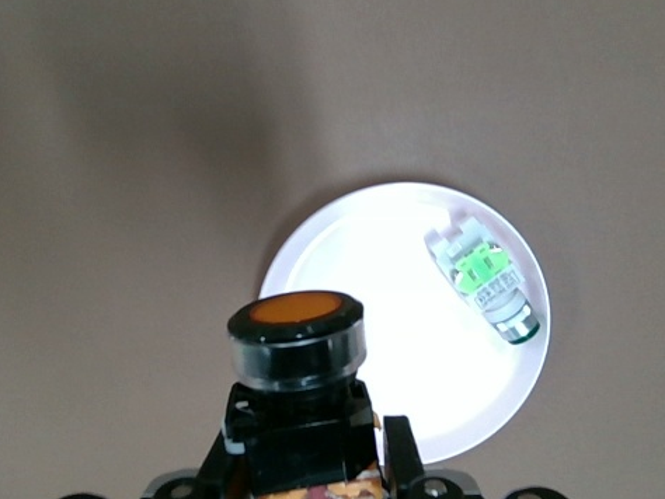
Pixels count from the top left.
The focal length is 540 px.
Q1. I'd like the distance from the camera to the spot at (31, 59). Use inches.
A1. 12.6 in

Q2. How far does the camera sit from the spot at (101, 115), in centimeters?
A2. 32.6 cm

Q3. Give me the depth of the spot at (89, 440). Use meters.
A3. 0.365 m

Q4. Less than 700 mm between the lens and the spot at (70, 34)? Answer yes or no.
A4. yes

